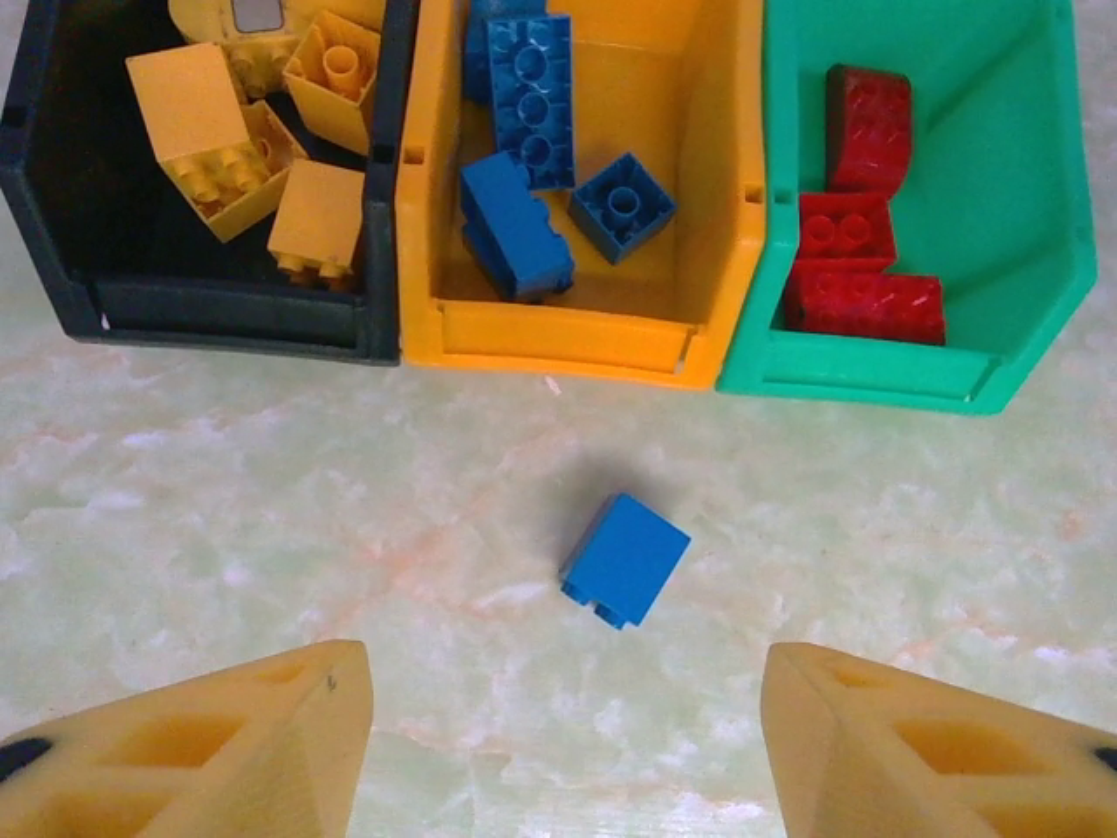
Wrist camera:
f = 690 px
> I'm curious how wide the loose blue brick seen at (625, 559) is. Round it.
about 3 centimetres
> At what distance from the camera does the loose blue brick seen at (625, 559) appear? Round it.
about 25 centimetres
